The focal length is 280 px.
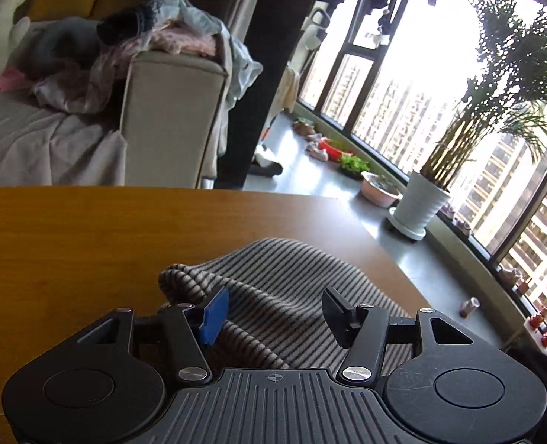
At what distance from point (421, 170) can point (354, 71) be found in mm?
1762

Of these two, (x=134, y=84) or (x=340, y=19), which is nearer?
(x=134, y=84)

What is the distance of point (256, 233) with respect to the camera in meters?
0.330

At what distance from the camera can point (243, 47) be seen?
2.713 feet

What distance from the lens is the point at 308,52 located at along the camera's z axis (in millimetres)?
3446

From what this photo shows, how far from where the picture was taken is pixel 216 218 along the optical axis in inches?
12.80

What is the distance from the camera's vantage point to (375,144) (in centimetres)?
259.8

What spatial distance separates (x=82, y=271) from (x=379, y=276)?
0.340m

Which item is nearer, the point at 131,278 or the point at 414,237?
the point at 131,278

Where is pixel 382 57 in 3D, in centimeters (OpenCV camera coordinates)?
(111.5, -168.6, 233.5)

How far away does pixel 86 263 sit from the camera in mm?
206

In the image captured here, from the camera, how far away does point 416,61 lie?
201.6cm

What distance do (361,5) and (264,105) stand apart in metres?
2.419

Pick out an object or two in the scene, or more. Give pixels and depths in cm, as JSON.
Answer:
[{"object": "wooden table", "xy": [69, 233], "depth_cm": 22.1}]

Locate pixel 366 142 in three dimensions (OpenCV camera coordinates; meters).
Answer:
(0.956, -0.826, 2.698)

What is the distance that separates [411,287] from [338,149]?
2480 millimetres

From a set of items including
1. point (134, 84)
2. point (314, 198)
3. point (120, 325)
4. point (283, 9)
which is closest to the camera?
point (120, 325)

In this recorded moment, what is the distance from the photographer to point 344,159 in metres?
2.369
